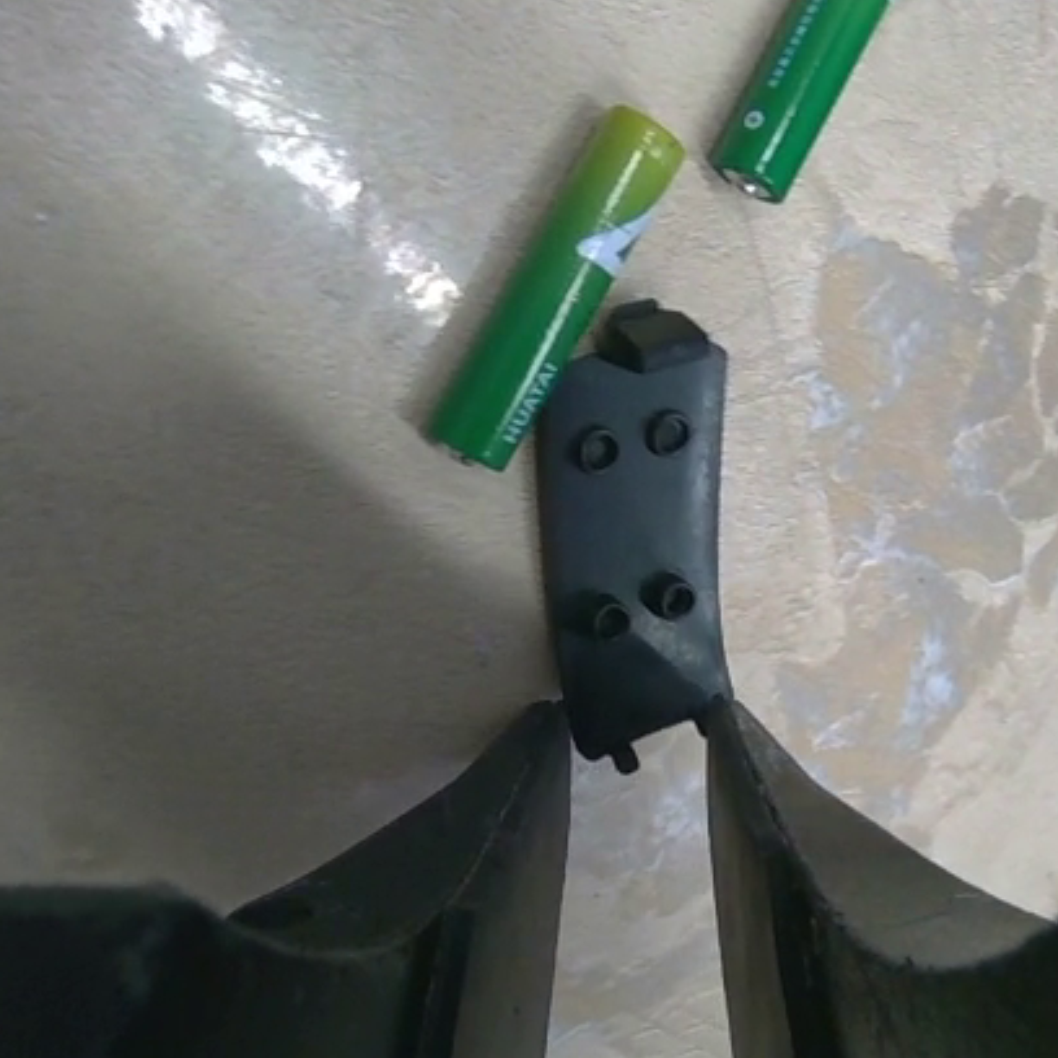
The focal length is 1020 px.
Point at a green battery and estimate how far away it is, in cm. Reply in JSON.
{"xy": [605, 206], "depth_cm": 11.3}
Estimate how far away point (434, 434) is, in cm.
12.1
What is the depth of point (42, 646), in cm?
11.0
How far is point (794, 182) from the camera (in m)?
0.135
